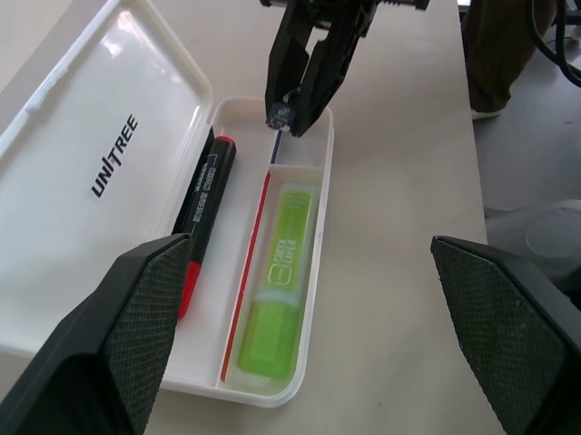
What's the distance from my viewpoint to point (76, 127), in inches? 6.3
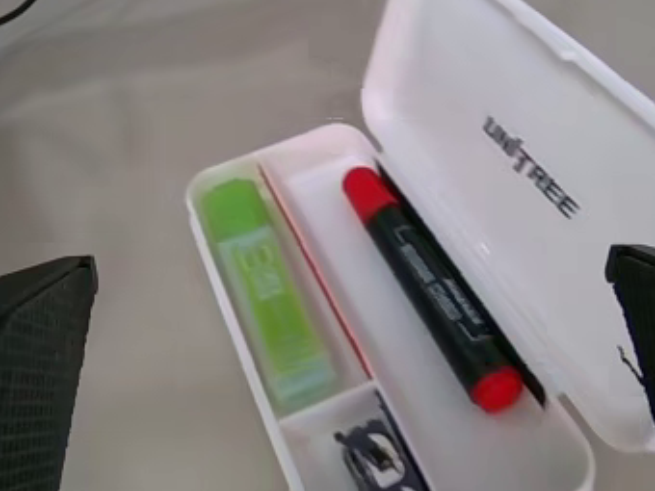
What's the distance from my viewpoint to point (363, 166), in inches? 12.7
